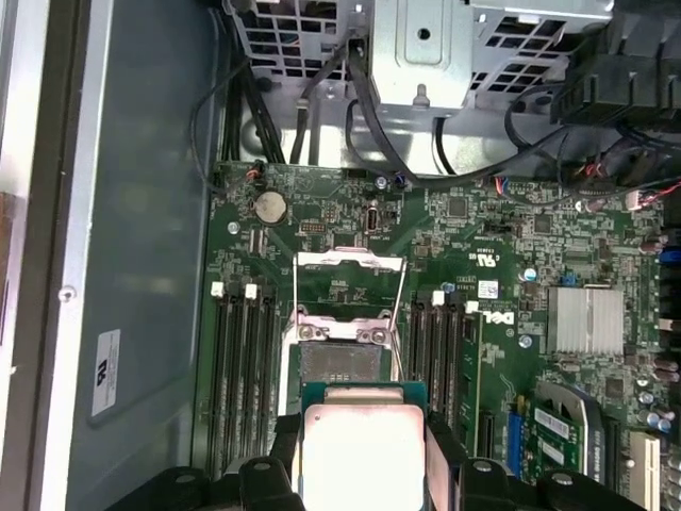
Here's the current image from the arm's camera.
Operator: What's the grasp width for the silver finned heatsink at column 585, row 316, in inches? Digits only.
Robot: 1.8
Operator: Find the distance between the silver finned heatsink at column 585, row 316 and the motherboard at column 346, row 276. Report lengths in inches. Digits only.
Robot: 6.1
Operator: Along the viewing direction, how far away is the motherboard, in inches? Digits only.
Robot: 10.8
